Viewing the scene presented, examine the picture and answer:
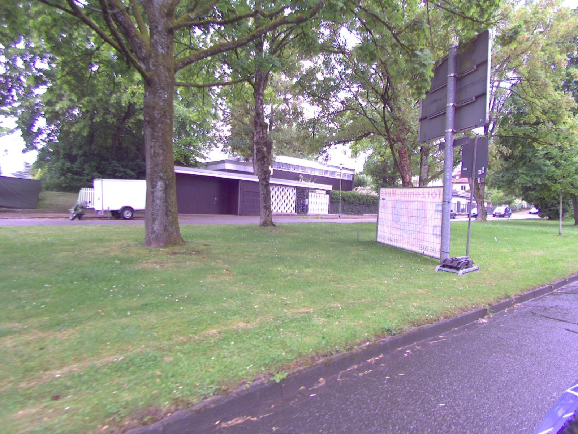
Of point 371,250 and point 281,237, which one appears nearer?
point 371,250

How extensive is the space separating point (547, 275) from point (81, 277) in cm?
907

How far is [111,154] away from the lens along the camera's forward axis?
2459cm

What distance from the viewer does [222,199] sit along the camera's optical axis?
102ft

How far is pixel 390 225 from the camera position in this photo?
1127cm

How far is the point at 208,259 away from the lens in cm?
721

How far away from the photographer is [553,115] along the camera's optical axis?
652 inches

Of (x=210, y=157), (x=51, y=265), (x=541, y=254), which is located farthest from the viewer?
(x=210, y=157)

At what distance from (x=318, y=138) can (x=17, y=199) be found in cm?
1701

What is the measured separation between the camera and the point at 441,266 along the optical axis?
8.03m

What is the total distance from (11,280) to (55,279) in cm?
63

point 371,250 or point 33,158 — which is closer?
point 371,250

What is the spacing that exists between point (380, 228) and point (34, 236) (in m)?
9.92

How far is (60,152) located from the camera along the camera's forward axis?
21979 millimetres

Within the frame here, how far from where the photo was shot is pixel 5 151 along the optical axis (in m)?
34.3

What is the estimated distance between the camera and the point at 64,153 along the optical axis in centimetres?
2495

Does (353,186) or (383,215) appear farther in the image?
(353,186)

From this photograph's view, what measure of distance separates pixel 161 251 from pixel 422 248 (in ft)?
22.1

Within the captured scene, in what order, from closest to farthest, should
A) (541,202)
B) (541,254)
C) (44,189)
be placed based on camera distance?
1. (541,254)
2. (44,189)
3. (541,202)

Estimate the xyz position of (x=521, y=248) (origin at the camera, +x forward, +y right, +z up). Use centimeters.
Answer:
(1168, 759, -98)

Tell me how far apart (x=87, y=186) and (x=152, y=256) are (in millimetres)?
18842

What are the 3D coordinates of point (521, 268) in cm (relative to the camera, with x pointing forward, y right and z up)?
(857, 557, -117)

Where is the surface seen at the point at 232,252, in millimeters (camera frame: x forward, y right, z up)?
(8149, -1267, -785)
